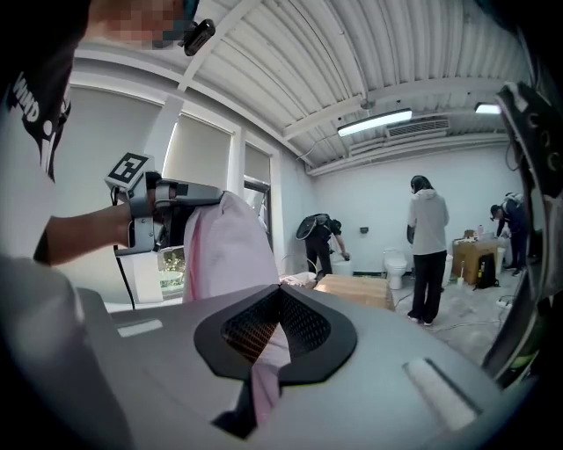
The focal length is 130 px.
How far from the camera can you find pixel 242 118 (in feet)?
5.165

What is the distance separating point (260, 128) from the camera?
1868 mm

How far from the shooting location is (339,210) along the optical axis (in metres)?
2.946

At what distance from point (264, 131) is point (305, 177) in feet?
4.602

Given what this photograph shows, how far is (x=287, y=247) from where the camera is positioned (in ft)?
7.048

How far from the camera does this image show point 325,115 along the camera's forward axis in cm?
159.2

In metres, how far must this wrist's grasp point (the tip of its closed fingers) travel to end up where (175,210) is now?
0.191

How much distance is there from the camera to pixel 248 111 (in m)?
1.435

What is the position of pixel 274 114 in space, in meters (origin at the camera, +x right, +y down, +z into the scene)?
(-0.128, -1.635, 1.715)

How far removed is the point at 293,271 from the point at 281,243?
543 millimetres

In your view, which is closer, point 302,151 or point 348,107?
point 348,107

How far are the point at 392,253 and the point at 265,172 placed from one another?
8.902ft

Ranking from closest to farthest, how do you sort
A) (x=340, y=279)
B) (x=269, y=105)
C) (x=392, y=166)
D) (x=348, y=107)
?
1. (x=340, y=279)
2. (x=348, y=107)
3. (x=269, y=105)
4. (x=392, y=166)

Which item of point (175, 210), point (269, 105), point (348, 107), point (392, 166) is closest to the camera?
point (175, 210)

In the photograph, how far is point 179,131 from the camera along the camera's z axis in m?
1.057

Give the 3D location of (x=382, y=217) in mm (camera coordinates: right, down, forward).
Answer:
(2029, -83, 2372)

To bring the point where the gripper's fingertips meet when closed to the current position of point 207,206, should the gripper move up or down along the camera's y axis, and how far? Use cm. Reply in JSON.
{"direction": "up", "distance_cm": 7.7}

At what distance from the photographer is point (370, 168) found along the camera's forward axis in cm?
252.3

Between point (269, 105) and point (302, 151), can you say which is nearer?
point (269, 105)

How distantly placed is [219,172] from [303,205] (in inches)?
69.16

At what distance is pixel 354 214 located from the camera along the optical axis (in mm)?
2736

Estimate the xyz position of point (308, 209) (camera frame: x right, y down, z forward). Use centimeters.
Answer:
(54.8, -26.2, 287.5)

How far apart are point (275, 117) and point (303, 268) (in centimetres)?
267.0

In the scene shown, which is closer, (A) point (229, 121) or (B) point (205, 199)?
(B) point (205, 199)

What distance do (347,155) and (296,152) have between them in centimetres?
114.1

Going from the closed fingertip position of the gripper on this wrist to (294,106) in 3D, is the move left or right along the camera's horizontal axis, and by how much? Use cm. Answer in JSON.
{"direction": "right", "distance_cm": 16.6}

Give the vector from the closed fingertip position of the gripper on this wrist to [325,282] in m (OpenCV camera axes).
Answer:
(0.336, 0.428, 0.865)
